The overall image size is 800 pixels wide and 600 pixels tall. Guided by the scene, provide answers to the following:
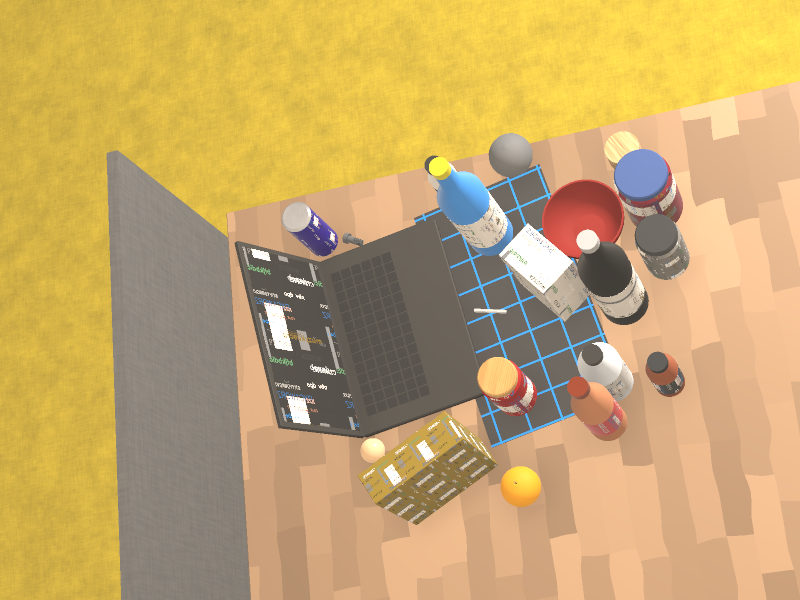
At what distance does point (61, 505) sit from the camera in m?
3.604

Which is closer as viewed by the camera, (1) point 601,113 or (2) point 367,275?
(2) point 367,275

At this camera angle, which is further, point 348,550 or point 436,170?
point 348,550

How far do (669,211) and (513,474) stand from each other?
0.477 meters

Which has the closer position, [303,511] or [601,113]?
[303,511]

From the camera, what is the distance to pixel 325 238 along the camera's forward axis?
8.160ft

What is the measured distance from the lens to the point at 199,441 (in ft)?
8.065

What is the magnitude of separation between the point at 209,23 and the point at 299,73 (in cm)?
32.2

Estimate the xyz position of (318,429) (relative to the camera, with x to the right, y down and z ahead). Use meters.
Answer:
(-0.128, 0.204, 2.317)

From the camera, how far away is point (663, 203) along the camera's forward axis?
2258mm

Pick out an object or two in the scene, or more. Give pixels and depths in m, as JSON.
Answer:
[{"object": "jar", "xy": [647, 186], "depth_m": 2.227}, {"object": "bottle", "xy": [471, 209], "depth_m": 2.263}]

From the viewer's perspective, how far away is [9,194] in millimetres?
3936

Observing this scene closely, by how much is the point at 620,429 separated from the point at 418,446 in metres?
0.324

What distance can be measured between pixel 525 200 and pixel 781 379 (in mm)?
517

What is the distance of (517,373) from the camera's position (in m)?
2.235

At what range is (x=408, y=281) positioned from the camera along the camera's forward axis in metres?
2.460

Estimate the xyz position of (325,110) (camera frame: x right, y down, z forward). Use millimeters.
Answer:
(-187, -477, 3700)

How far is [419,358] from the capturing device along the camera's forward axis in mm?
2412
